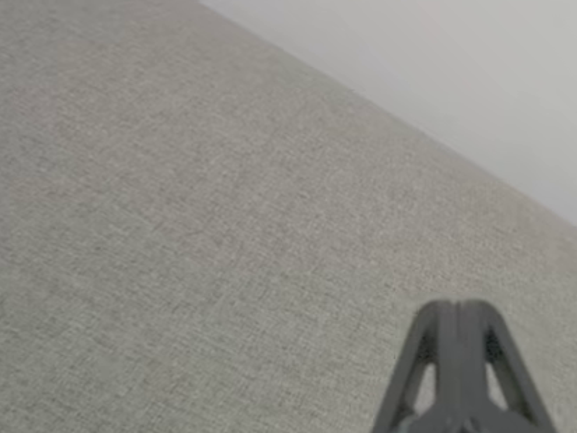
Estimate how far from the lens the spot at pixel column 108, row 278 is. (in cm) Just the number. 25.9
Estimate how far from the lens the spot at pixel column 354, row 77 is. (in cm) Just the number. 63.3
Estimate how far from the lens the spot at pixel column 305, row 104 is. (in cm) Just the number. 42.1
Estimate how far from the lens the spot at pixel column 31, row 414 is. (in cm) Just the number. 21.5
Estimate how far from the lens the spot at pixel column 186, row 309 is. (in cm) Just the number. 25.9
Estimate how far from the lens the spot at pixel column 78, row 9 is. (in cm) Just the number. 41.6
